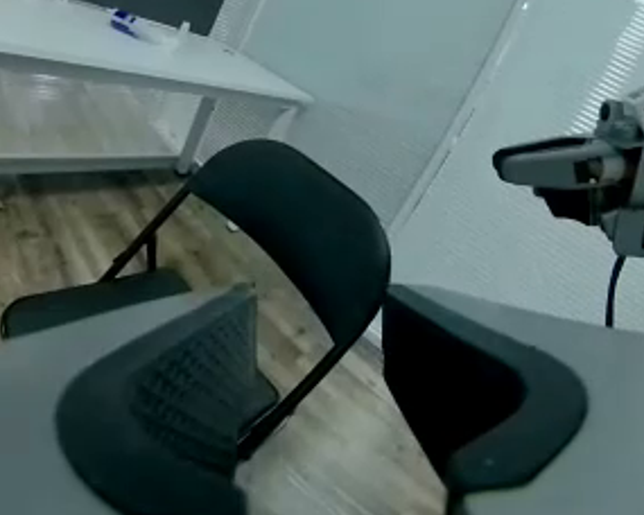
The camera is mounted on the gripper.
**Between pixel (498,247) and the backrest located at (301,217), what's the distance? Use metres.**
I'd say 0.862 m.

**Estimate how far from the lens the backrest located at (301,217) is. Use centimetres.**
It's roughly 60.3 cm from the lens.

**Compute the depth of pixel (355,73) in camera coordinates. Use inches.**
I'd say 47.8 in.

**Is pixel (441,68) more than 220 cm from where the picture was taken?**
no

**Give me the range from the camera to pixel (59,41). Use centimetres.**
53.5 cm, roughly.

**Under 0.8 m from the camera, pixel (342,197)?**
yes

